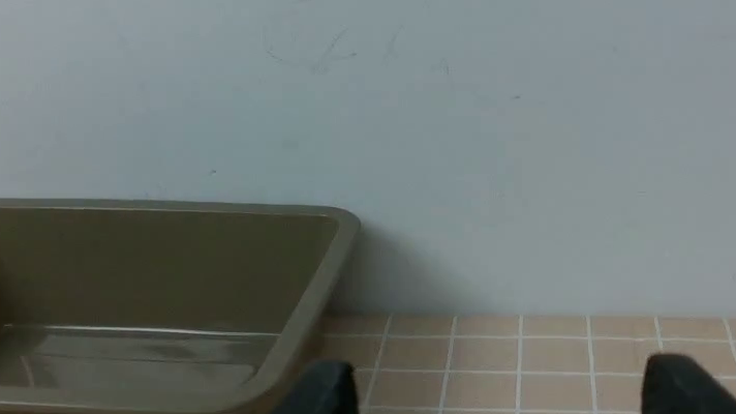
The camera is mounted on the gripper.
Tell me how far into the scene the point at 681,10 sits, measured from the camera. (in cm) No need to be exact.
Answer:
57 cm or so.
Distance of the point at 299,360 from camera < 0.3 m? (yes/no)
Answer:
no
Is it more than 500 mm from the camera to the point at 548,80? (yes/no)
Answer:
yes
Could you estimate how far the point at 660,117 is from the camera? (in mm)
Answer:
The depth is 599 mm.
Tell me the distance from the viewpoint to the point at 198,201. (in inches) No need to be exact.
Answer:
I'd say 27 in.
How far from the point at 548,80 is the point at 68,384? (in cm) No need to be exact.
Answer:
37 cm
